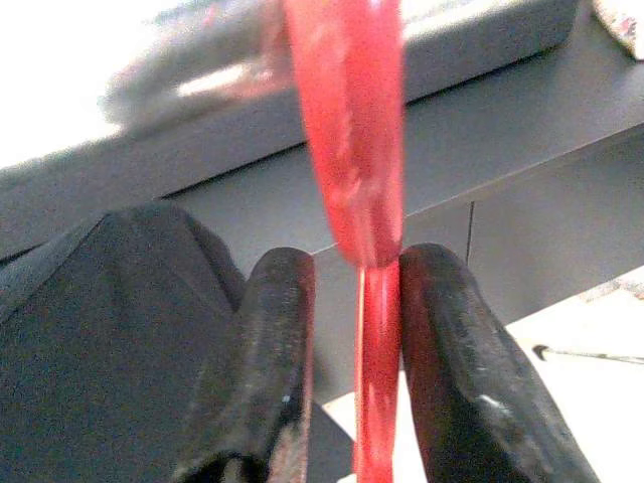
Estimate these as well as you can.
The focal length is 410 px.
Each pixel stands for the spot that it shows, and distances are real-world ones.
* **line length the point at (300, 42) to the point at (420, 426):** 2.9 inches.
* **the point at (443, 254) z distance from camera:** 3.5 inches.
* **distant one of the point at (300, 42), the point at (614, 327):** The point at (614, 327).
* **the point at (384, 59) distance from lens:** 2.5 inches.
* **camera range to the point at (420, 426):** 3.1 inches.
